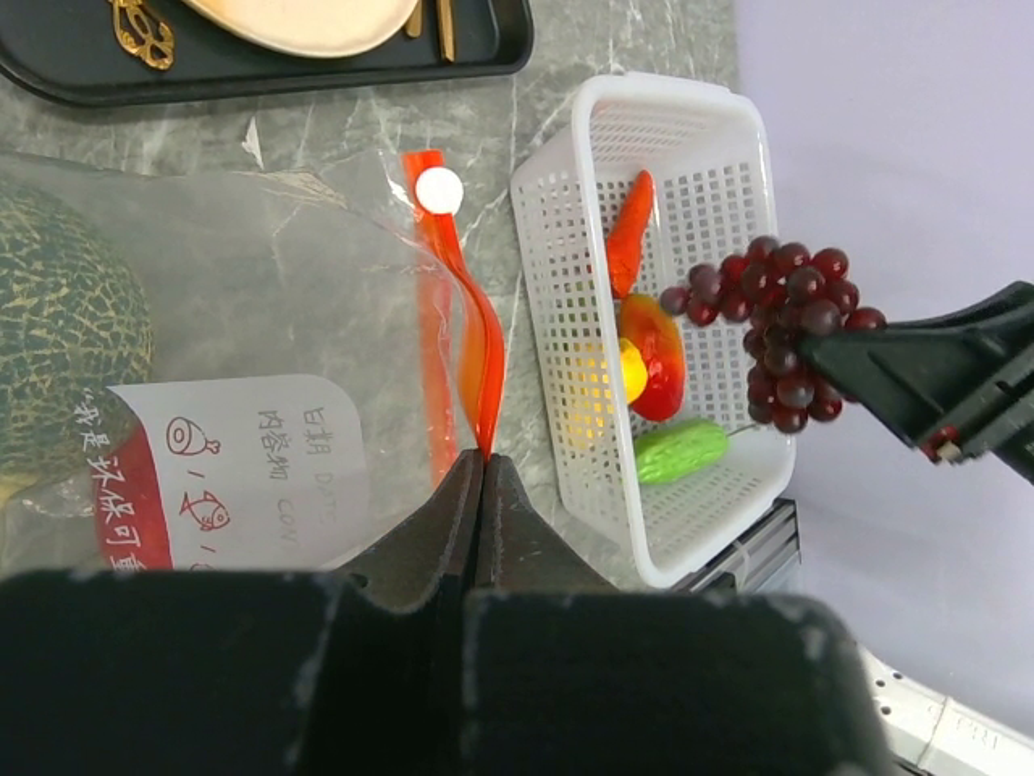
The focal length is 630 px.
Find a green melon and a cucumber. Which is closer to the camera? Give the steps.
Green melon: pixel (76, 338), depth ~ 29.2 cm
Cucumber: pixel (676, 451), depth ~ 55.1 cm
Depths: 29.2 < 55.1
Answer: green melon
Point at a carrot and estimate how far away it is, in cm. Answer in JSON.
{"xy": [634, 219], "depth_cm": 53.9}
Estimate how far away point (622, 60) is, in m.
0.578
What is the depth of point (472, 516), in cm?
10.3
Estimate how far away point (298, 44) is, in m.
0.351
